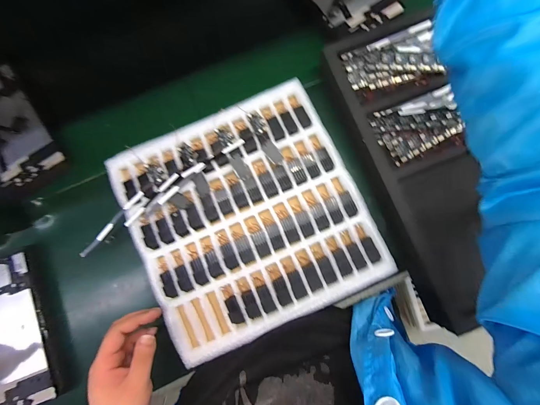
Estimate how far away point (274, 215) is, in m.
0.377
